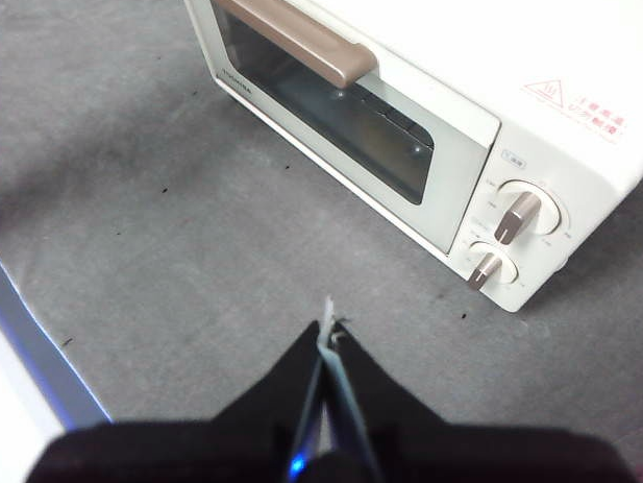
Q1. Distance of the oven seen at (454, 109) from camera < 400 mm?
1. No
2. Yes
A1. 2.

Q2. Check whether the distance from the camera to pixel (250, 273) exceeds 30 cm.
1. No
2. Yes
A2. 2.

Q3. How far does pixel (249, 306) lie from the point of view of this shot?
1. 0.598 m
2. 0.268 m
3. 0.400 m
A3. 3.

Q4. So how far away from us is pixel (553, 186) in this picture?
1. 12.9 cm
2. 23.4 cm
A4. 2.

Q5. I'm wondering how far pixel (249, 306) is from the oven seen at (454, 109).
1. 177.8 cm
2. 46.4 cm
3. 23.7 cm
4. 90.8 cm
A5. 3.

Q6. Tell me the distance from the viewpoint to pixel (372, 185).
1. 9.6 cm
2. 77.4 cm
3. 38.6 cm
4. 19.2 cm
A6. 3.

